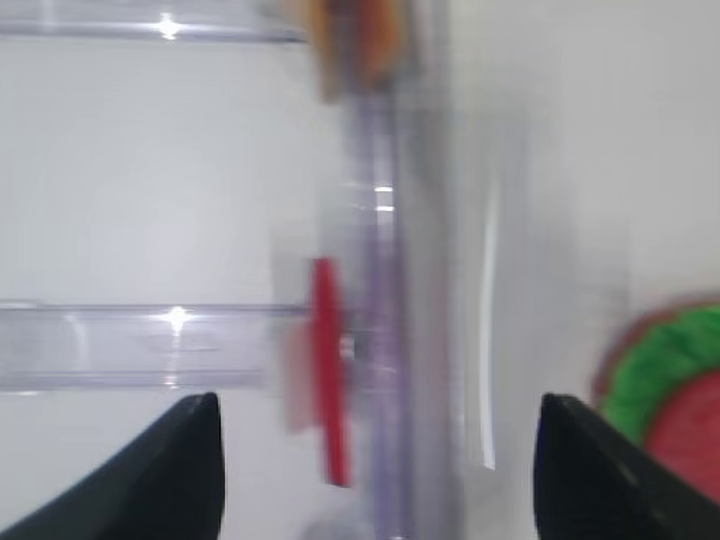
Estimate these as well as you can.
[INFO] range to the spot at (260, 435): 29.6 cm
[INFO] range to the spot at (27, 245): 27.9 cm
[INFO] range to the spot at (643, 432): 28.2 cm
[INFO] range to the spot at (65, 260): 28.1 cm
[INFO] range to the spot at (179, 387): 29.1 cm
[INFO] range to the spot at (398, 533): 30.5 cm
